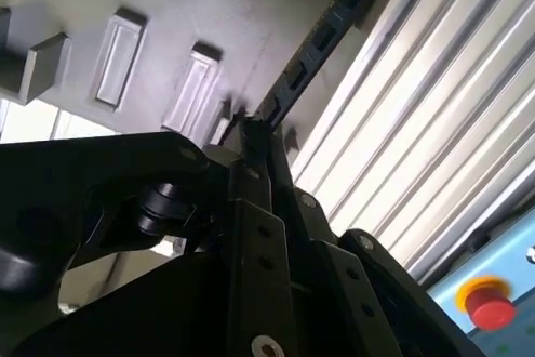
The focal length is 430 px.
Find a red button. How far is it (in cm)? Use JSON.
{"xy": [491, 309], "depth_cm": 28.7}
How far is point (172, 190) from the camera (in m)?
0.104
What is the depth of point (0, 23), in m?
0.238
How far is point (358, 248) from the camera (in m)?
0.112
